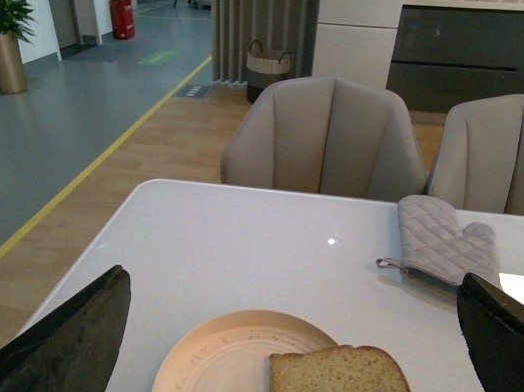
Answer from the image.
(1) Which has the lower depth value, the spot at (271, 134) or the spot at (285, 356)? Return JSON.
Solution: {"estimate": "spot at (285, 356)"}
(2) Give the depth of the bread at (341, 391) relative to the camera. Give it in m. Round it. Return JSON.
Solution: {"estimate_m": 0.40}
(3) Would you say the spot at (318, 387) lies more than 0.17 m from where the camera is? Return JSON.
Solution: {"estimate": true}
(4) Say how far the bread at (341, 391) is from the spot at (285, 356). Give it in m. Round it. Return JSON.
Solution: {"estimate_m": 0.08}
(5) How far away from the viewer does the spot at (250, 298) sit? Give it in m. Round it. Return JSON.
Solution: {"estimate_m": 0.58}
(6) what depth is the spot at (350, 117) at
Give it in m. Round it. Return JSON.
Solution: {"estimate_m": 0.95}
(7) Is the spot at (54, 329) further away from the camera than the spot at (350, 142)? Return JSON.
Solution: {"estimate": false}
